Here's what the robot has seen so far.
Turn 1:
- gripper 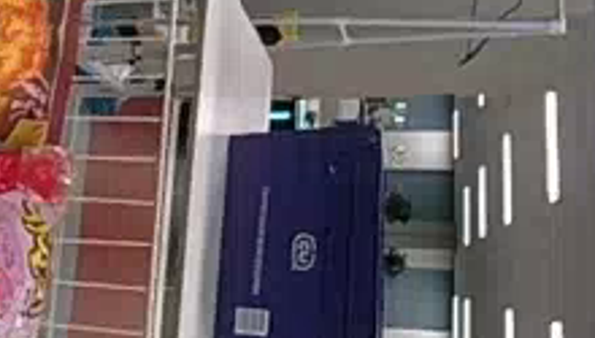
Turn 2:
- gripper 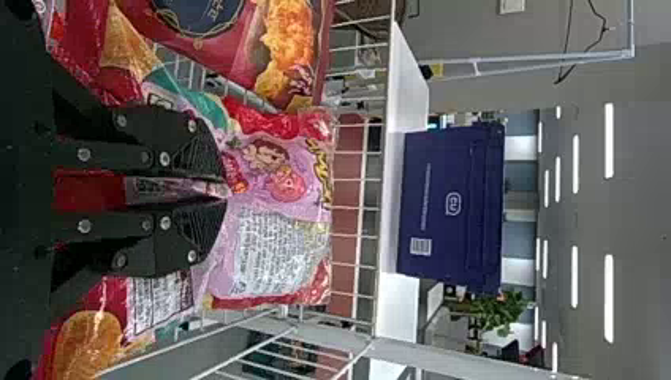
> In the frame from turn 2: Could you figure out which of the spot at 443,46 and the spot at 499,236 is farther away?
The spot at 443,46.
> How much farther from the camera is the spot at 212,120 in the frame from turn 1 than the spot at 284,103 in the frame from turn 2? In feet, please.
3.0 feet.
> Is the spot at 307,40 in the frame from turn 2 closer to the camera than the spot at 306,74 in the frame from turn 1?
Yes.
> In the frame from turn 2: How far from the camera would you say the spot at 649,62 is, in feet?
5.6 feet.
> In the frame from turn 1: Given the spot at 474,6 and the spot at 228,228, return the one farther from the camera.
The spot at 474,6.
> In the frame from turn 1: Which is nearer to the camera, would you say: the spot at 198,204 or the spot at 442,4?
The spot at 198,204.
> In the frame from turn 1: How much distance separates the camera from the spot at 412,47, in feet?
7.3 feet.
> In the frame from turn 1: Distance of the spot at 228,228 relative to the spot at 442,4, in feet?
4.2 feet.
